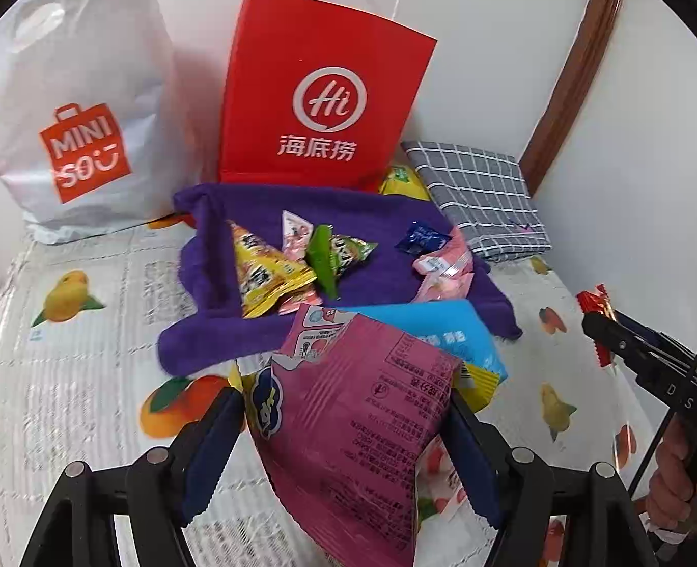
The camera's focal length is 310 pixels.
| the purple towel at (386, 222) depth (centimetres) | 43.5 |
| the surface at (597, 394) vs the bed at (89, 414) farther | surface at (597, 394) |
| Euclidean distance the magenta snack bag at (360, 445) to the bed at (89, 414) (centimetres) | 21.2 |
